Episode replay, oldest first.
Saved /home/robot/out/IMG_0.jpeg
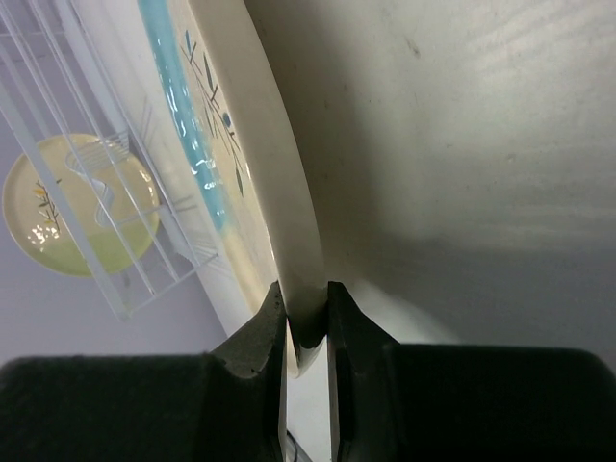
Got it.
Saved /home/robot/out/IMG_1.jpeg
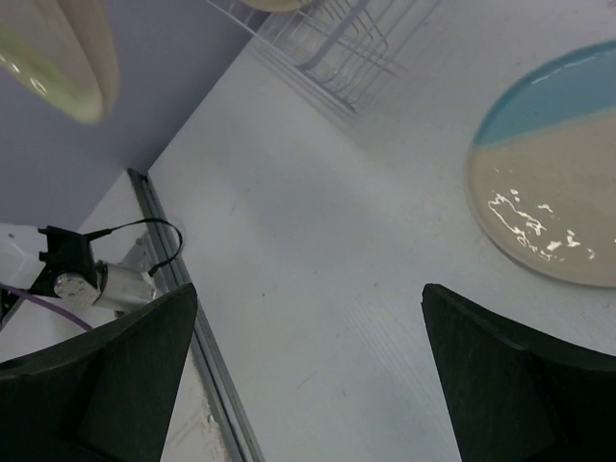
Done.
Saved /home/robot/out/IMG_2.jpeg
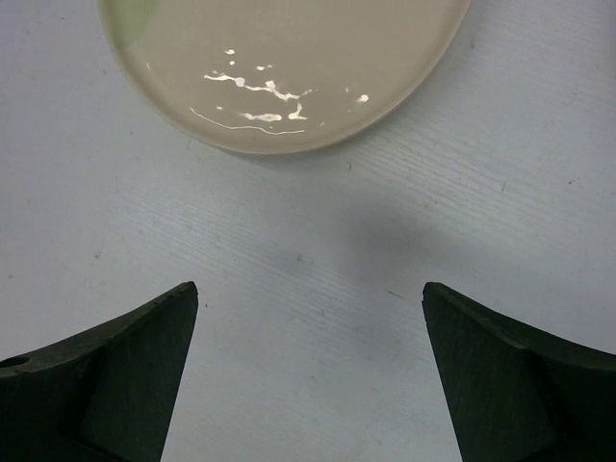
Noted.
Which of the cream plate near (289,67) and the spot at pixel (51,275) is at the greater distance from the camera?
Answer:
the spot at pixel (51,275)
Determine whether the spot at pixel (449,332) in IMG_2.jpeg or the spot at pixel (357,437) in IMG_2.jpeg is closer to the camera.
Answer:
the spot at pixel (449,332) in IMG_2.jpeg
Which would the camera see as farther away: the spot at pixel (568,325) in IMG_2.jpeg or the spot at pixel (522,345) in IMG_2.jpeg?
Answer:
the spot at pixel (568,325) in IMG_2.jpeg
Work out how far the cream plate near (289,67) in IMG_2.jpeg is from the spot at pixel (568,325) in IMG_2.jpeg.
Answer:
approximately 220 millimetres
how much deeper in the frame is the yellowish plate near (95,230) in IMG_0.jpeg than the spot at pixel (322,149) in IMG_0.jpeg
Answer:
approximately 413 millimetres
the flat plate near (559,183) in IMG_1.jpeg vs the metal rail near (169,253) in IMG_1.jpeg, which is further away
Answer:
the metal rail
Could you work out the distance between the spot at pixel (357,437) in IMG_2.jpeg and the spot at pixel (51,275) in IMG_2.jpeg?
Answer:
approximately 242 millimetres
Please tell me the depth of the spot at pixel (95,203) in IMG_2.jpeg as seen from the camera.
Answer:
approximately 258 millimetres
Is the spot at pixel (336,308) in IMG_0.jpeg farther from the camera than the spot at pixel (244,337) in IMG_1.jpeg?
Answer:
no
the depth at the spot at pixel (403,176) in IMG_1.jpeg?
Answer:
approximately 399 millimetres
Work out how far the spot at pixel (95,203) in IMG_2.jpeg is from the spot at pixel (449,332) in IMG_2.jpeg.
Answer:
approximately 242 millimetres
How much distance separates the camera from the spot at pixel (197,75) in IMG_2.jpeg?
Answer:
approximately 234 millimetres
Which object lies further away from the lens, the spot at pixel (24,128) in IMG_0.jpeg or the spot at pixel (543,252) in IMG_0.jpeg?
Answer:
the spot at pixel (24,128) in IMG_0.jpeg
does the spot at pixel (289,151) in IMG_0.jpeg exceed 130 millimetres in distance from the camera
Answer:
no
